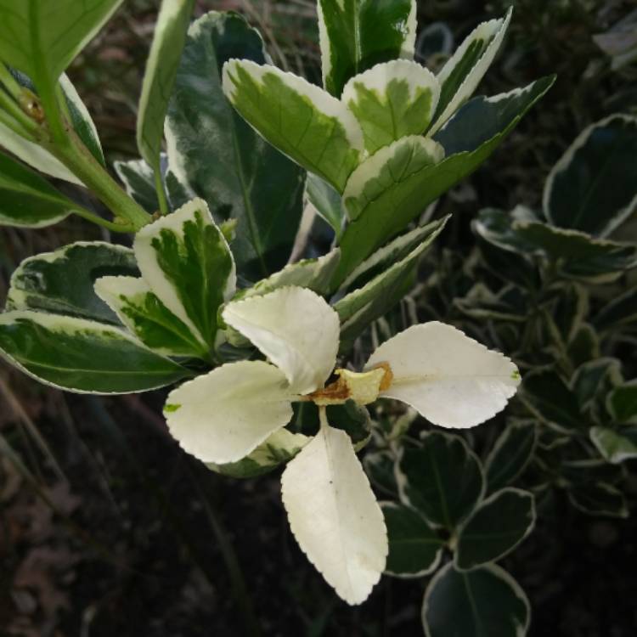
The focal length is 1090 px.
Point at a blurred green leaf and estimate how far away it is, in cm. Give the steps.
Pixel: (410, 542)
Opposite edges: (393, 502), (423, 575)
Apparent size = √((423 − 393)² + (575 − 502)²) = 79 px
Actual size ≈ 3.6 cm
Distance = focal length × actual size ÷ apparent size = 1090 × 3.6 ÷ 79 = 49.7 cm
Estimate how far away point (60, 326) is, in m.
0.335
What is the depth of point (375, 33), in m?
0.333
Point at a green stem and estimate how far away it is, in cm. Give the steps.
Pixel: (98, 180)
Opposite edges: (53, 143), (143, 225)
Apparent size = √((143 − 53)² + (225 − 143)²) = 122 px
Actual size ≈ 3.7 cm
Distance = focal length × actual size ÷ apparent size = 1090 × 3.7 ÷ 122 = 33.1 cm
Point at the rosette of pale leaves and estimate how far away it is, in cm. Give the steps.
Pixel: (329, 455)
Opposite edges: (171, 432), (513, 391)
Apparent size = √((513 − 171)² + (432 − 391)²) = 344 px
Actual size ≈ 9.7 cm
Distance = focal length × actual size ÷ apparent size = 1090 × 9.7 ÷ 344 = 30.7 cm
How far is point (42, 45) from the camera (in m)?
0.289
